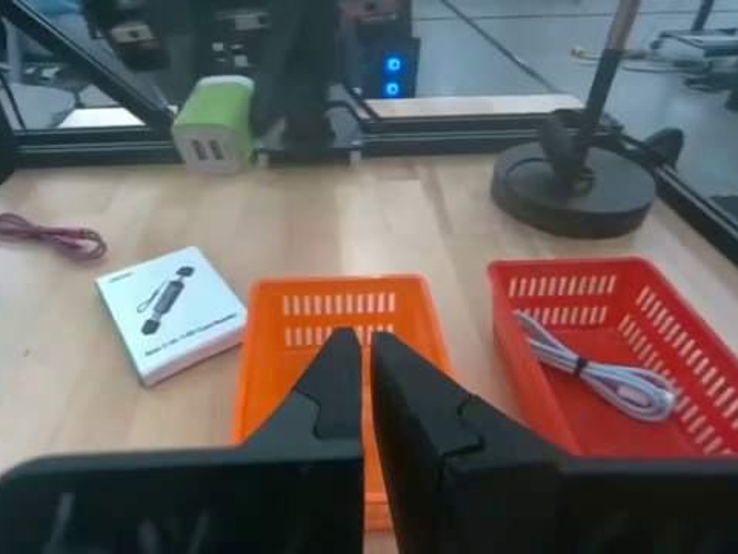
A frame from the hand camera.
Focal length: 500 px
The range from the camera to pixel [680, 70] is 357cm.
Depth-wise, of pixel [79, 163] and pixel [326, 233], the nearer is pixel [326, 233].
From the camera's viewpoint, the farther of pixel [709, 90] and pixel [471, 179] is pixel [709, 90].
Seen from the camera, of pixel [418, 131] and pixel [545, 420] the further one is pixel [418, 131].
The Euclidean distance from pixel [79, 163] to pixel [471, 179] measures 45cm.
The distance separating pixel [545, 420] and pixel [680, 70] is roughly 416cm.
